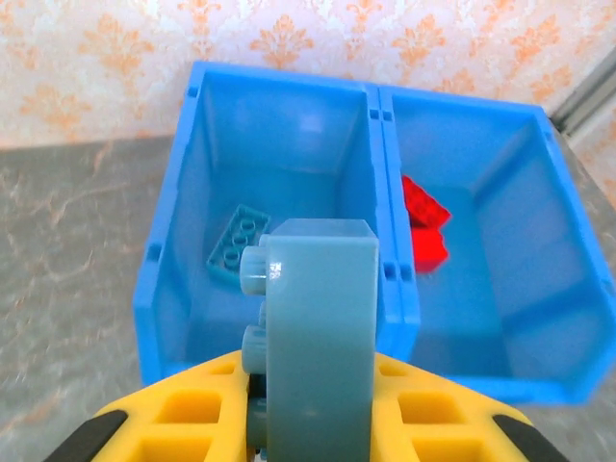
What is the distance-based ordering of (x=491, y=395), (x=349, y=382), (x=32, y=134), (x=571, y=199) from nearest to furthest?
(x=349, y=382)
(x=491, y=395)
(x=571, y=199)
(x=32, y=134)

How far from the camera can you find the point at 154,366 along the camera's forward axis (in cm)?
22.8

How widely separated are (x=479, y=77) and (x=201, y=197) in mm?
354

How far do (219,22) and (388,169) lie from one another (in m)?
0.19

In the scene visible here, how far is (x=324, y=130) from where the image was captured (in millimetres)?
344

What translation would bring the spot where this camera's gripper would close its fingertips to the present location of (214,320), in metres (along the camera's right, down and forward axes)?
(-0.074, 0.038, 0.216)

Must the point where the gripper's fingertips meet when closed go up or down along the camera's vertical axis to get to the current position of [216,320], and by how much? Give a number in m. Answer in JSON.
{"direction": "down", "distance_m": 0.038}

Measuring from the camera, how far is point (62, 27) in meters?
0.29

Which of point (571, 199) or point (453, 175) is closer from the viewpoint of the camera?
point (571, 199)

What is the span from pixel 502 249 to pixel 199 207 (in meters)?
0.28

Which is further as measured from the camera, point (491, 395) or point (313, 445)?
point (491, 395)

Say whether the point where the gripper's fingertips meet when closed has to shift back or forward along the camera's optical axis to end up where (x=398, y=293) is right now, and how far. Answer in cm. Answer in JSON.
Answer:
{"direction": "forward", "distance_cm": 13.2}

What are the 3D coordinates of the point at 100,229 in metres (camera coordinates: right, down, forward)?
(-0.183, -0.002, 0.340)

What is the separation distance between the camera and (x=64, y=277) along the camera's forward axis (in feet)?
1.03

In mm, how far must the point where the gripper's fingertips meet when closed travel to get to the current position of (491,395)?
226

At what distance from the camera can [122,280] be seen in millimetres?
320

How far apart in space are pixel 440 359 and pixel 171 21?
36.1cm

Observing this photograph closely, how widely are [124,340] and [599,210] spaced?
1.696 ft

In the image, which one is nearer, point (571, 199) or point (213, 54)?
point (571, 199)

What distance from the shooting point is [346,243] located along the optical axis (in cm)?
6.1

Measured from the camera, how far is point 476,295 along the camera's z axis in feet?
1.17

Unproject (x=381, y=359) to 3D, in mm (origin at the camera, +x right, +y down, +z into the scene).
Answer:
(17, 28, 82)

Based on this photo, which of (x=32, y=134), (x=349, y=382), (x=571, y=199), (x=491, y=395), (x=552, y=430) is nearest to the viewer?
(x=349, y=382)

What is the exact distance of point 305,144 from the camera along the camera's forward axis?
1.181ft

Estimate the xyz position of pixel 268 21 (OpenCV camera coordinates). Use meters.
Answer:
(-0.031, -0.183, 0.328)

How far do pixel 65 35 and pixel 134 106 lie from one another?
0.08 m

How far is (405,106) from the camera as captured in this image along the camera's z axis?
1.053 feet
